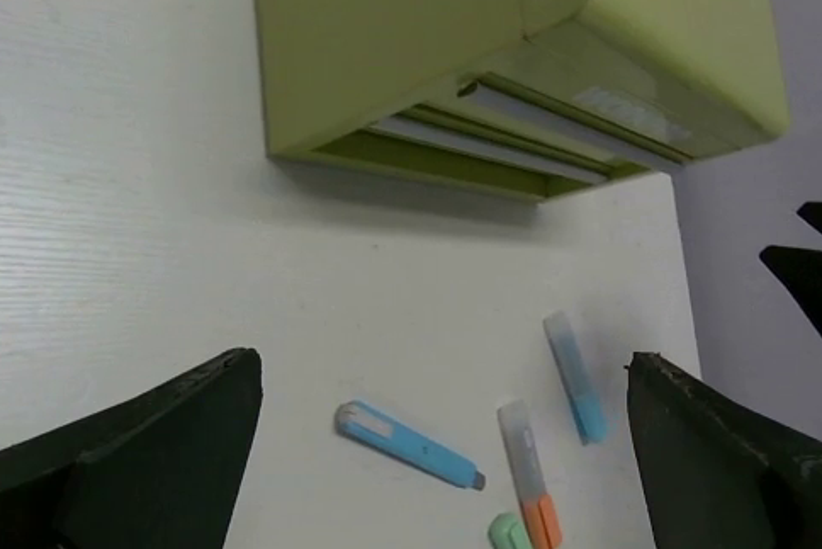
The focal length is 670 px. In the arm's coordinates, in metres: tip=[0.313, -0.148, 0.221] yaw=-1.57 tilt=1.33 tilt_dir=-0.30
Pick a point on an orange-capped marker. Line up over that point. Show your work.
Orange-capped marker: at (539, 512)
Spot straight below the gripper: (64, 422)
Error right in the picture ≈ 0.332 m
Error up in the picture ≈ -0.038 m
Picture right, in the arm's axes = (cos(yaw), sin(yaw)) = (cos(-1.57), sin(-1.57)) = (0.001, -1.000)
Picture up, in the arm's axes = (-sin(yaw), cos(yaw)) = (1.000, 0.001)
Move = error right × picture right + error up × picture up = 0.332 × (0.001, -1.000) + (-0.038) × (1.000, 0.001) = (-0.038, -0.332) m
Goal = tip + move = (0.313, -0.148) + (-0.038, -0.332) = (0.275, -0.480) m
Length of the move = √((-0.038)² + (-0.332)²) = 0.334 m
Lined up before the move (within 0.02 m)? 0.334 ≥ 0.02, so no
